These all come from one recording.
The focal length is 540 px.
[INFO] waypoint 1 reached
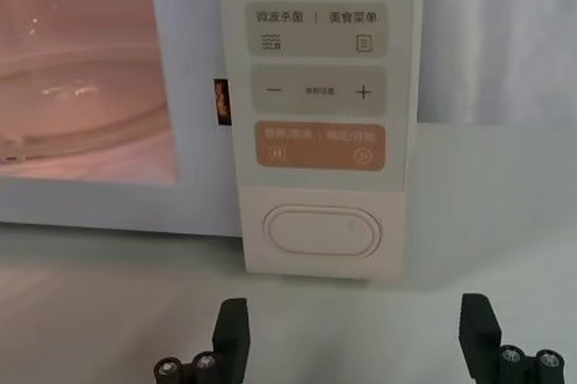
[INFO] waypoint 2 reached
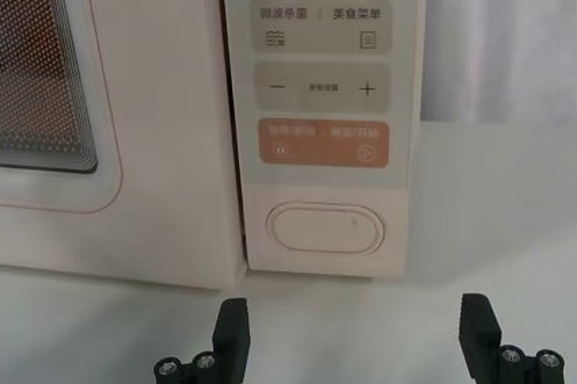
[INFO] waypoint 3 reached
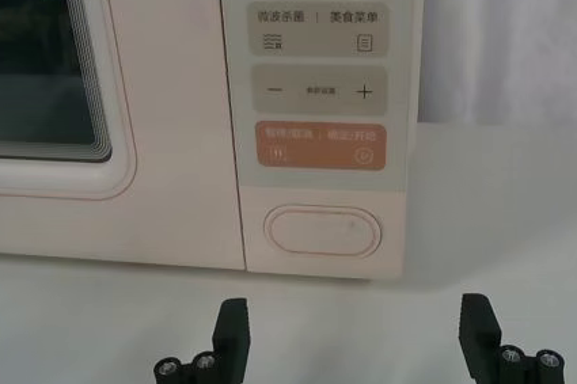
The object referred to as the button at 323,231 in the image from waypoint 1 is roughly 6 cm long.
